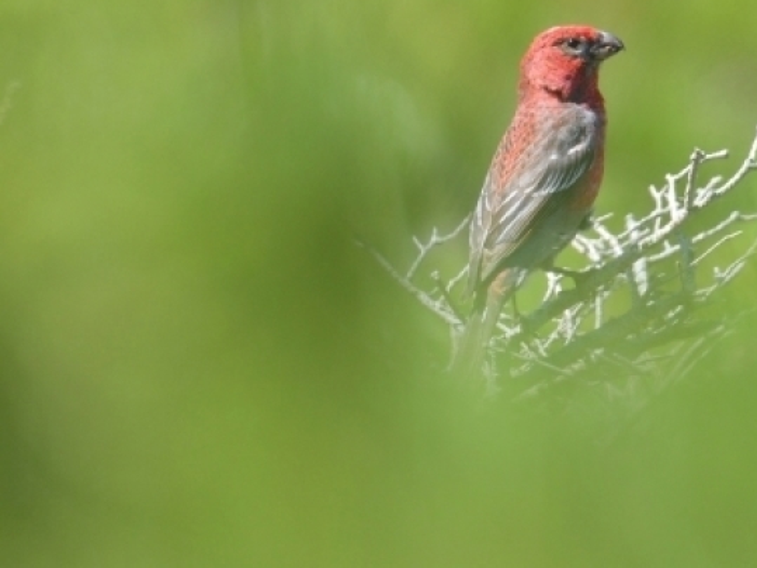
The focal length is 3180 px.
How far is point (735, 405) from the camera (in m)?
0.816
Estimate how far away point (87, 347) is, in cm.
79.1
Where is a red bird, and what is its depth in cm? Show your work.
Location: (538, 169)
Edges: (474, 363), (589, 28)
Size in the image = sqrt((589 - 474)^2 + (363 - 28)^2) = 354 px
Actual size ≈ 21.2 cm
Distance = focal length * actual size / size in the image = 3180 * 21.2 / 354 = 190.4 cm
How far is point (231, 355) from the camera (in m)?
0.800
